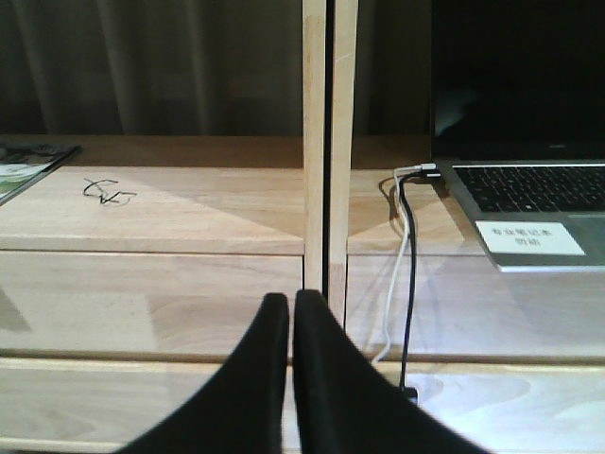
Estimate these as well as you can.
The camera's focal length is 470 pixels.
1. From the viewpoint of this shot, is the surface at (526, 288) under 96 centimetres away? (Y/N)
Y
2. Range to the surface at (221, 312)? I need it in centimetres. Digits only.
50.0
3. Depth to the surface at (216, 343), please. I need it in centimetres. Digits only.
52.3
4. What's the depth of the surface at (315, 176) in this frame? I need it in centimetres. Digits only.
42.2
